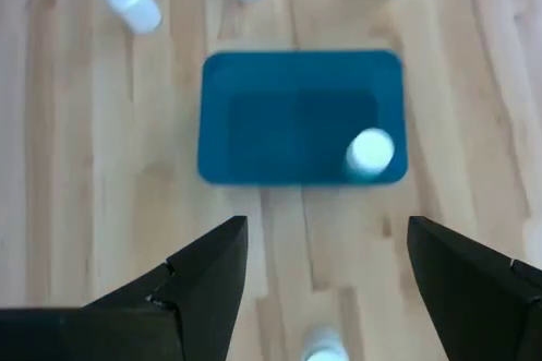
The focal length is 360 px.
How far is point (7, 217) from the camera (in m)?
0.369
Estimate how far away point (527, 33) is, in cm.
39.4
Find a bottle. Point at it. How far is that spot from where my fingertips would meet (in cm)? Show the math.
Where the fingertips would meet: pixel (335, 236), depth: about 10.9 cm
Bottle: pixel (371, 149), depth: about 30.2 cm
Ahead = object depth - fingertip depth = 30.2 - 10.9 = 19.3 cm
Right of the fingertips: about 4.9 cm
Down from the fingertips: about -4.0 cm
Straight-line distance = sqrt(ahead^2 + right^2 + down^2) = sqrt(19.3^2 + 4.9^2 + (-4.0)^2) = 20.3 cm
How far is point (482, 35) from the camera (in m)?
0.394
